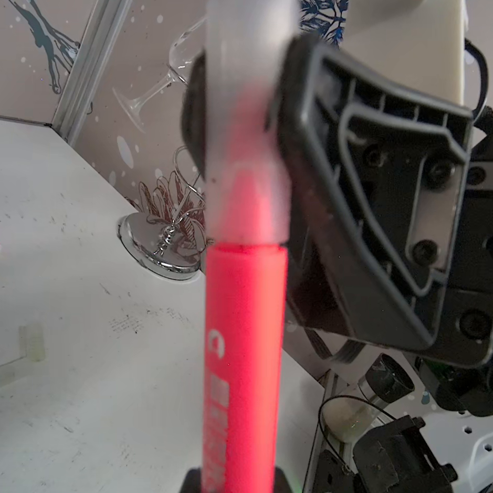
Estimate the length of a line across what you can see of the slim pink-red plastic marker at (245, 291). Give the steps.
True size ~ 1.4 cm
Opposite edges: (205, 291), (284, 292)
Size in pixels = sqrt((284 - 205)**2 + (292 - 291)**2) = 79 px
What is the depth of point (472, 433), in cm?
31.4
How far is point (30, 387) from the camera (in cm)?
31.2
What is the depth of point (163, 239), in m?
0.604
